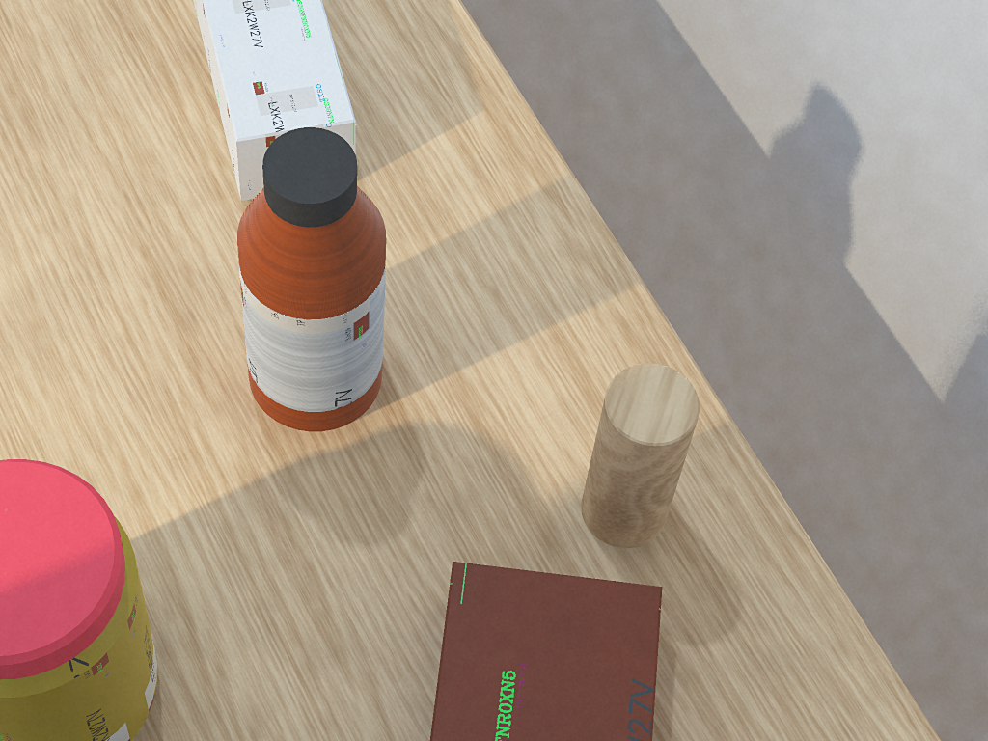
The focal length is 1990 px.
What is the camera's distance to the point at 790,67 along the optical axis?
0.85 m

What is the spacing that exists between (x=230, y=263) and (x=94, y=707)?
210mm

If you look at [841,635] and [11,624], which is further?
[841,635]

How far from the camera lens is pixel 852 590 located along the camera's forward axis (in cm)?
99.8

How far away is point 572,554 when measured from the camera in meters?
0.71

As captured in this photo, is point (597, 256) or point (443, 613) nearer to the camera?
point (443, 613)

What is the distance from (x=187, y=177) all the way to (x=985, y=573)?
0.38 m

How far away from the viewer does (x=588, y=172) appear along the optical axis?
1.11 metres

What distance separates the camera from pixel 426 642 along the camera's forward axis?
694 millimetres

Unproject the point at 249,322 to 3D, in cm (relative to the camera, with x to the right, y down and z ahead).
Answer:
(-8.5, -1.7, 69.1)

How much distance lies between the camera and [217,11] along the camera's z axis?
30.69 inches

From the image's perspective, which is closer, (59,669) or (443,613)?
(59,669)

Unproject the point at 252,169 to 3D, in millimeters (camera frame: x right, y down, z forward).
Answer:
(-93, -77, 766)

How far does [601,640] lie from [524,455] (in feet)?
0.30

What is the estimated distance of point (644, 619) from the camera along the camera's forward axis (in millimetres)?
672

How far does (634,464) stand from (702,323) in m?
0.39

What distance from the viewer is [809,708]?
0.69 m
